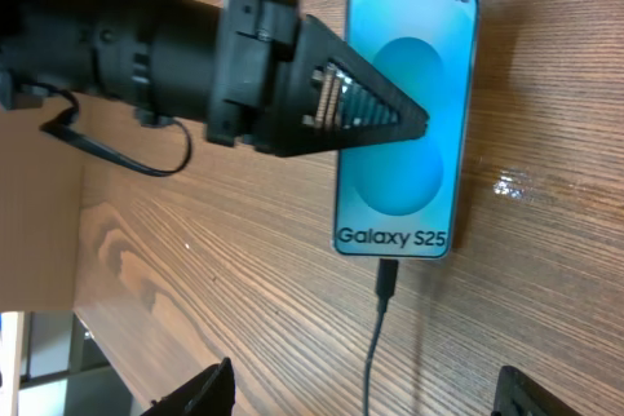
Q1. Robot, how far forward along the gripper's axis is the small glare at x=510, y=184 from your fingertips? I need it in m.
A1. 0.152

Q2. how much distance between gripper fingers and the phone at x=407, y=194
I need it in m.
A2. 0.142

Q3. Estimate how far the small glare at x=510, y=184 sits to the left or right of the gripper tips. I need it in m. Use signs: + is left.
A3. -0.081

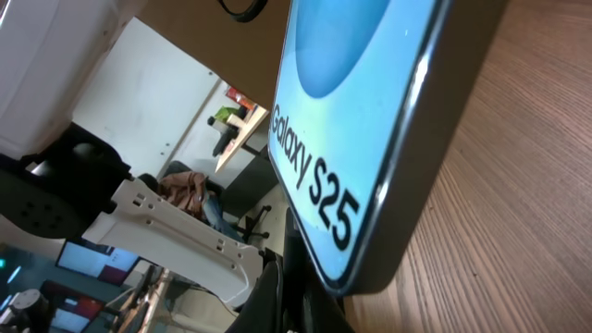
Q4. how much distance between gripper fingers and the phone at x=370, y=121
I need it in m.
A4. 0.069

